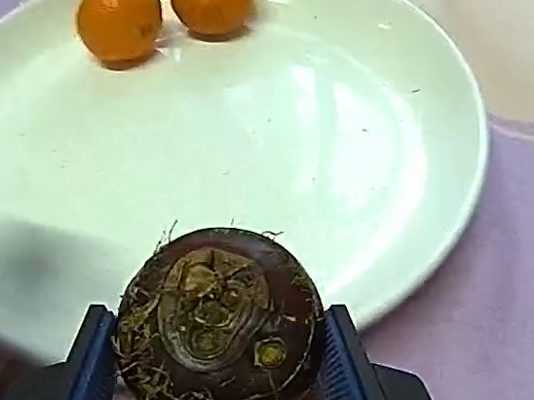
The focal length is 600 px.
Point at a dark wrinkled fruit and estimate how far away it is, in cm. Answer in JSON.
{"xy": [218, 339], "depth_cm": 10.5}
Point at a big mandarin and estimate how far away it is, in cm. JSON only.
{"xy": [116, 14], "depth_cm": 28.9}
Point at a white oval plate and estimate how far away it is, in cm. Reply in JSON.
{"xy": [332, 127], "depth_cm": 26.7}
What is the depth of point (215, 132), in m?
0.274
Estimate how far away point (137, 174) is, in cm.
26.2
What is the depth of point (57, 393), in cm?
8.8
